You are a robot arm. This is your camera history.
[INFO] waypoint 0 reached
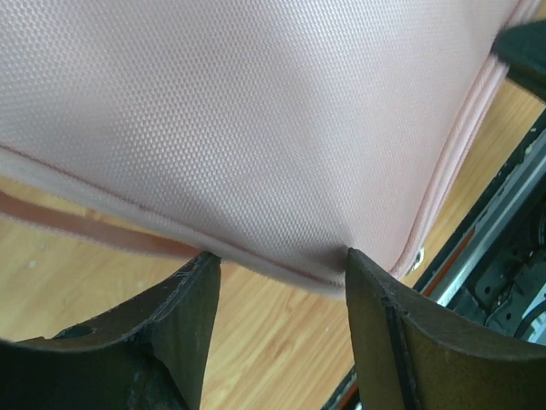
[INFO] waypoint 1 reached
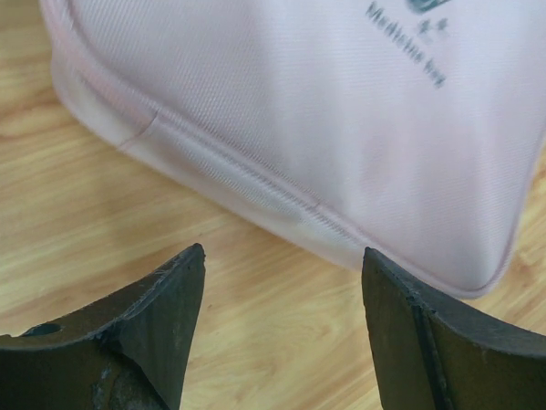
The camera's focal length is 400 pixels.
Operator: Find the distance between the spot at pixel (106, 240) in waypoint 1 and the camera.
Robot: The spot at pixel (106, 240) in waypoint 1 appears at a camera distance of 219 mm.
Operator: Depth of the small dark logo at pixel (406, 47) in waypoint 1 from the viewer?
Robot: The camera sees the small dark logo at pixel (406, 47) in waypoint 1 at a depth of 181 mm.
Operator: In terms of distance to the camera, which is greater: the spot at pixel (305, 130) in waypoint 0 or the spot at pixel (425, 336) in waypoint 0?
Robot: Between the spot at pixel (425, 336) in waypoint 0 and the spot at pixel (305, 130) in waypoint 0, the one that lies farther from the camera is the spot at pixel (305, 130) in waypoint 0.
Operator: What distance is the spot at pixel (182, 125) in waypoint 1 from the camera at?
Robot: Seen from the camera, the spot at pixel (182, 125) in waypoint 1 lies at a depth of 141 mm.
